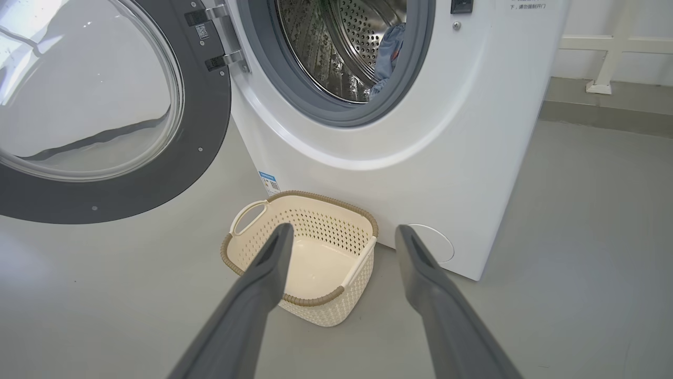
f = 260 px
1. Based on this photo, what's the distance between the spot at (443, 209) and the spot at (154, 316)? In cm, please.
63.4 centimetres
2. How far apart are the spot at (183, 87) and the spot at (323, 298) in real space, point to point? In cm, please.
40.2 centimetres
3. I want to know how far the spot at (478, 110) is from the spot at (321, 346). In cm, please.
43.2 centimetres
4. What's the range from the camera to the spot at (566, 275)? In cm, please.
46.3 centimetres
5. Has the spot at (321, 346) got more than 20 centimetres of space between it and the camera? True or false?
True
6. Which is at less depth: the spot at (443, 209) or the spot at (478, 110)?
The spot at (478, 110)
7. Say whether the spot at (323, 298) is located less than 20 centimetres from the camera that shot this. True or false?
False
